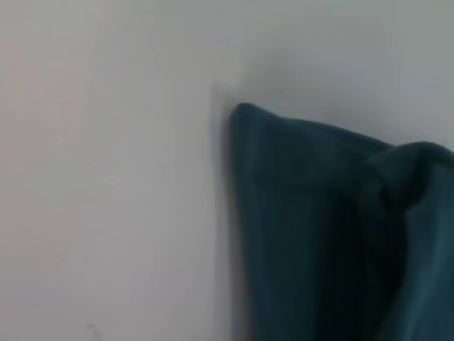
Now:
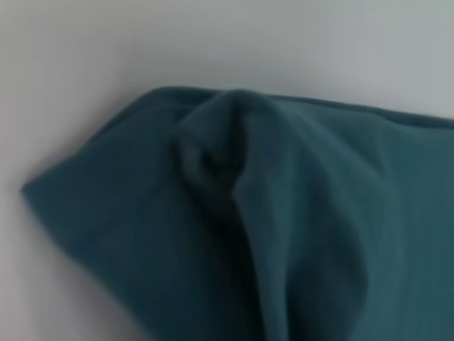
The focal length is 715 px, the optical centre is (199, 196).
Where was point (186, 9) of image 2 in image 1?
[379, 95]
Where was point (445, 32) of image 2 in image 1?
out of view
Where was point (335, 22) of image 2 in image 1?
out of view
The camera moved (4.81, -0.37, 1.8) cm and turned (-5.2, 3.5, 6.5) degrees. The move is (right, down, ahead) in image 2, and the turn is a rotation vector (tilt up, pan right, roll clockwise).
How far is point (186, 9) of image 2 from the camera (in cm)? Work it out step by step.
In image 1: (379, 95)
Lens distortion: small
Corrected for the turn = (379, 95) rotated by (5.2, -3.5, -6.5) degrees = (320, 12)
Disparity in x = 320 - 186 = 134 px
Pixels from centre = 320 - 199 = 121 px
Depth = (focal length × move right - pixels from centre × move ahead) / disparity = (715 × 4.81 - 121 × 1.8) / 134 = (3439.15 - 217.8) / 134 = 3221.35 / 134 = 24.0 cm
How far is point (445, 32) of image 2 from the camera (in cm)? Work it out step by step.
In image 1: out of view, so can't triangulate
Depth by eye ≈ 35.8 cm
